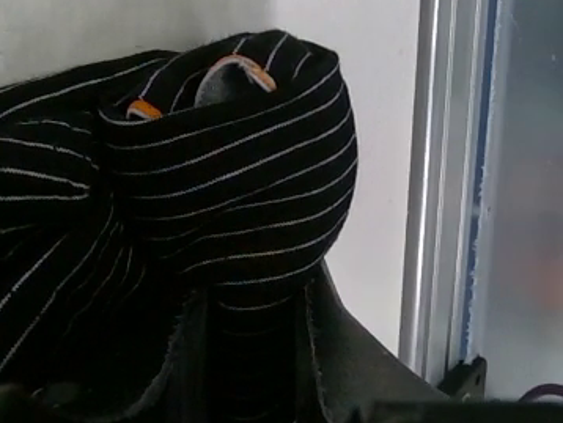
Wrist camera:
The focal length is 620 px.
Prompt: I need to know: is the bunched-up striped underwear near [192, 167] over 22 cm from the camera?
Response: No

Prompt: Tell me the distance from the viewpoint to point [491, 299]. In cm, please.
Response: Around 36.5 cm

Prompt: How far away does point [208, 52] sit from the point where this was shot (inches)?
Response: Around 4.6 in

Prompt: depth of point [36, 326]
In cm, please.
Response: Around 9.9 cm

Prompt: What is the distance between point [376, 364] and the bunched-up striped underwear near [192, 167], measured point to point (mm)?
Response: Around 46 mm

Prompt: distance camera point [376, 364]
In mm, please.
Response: Around 85 mm

